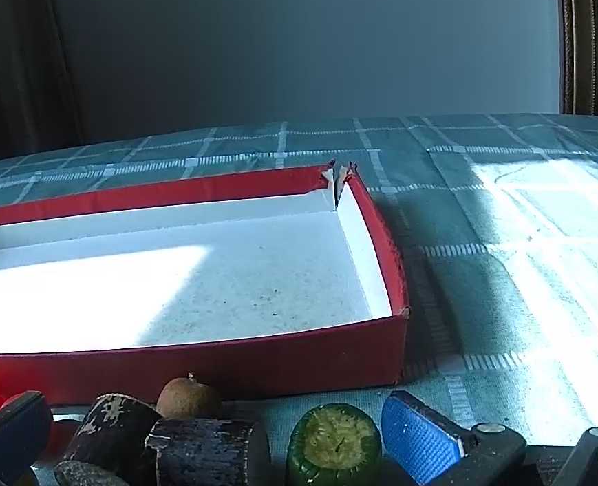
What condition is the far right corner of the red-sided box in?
It is torn and split open.
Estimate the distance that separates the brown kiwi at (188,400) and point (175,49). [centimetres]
116cm or so.
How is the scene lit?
Strong sunlight makes bright, washed-out patches on the tablecloth and in the box, while other areas are in shadow.
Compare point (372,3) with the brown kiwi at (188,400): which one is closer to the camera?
The brown kiwi at (188,400), by the look of it.
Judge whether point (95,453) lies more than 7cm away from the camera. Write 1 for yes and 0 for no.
1
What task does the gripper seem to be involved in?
It seems to be picking up or sorting the items in front of the box, perhaps to place them inside it.
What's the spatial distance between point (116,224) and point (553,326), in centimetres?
30cm
